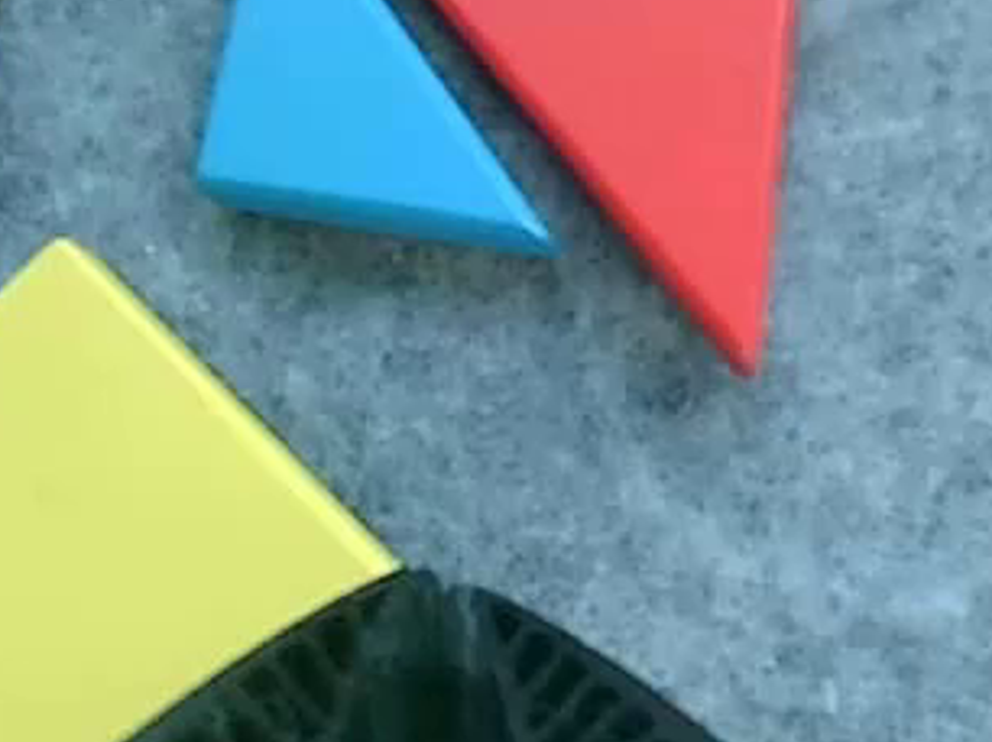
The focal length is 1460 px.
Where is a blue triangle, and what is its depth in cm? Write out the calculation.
Pixel: (335, 124)
Opposite edges: (215, 193), (416, 50)
Size in pixels = sqrt((416 - 215)**2 + (193 - 50)**2) = 247 px
Real size ~ 2.3 cm
Depth = focal length * real size / size in pixels = 1460 * 2.3 / 247 = 13.6 cm
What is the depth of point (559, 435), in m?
0.14
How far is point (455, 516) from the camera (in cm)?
13.9
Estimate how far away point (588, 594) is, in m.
0.14
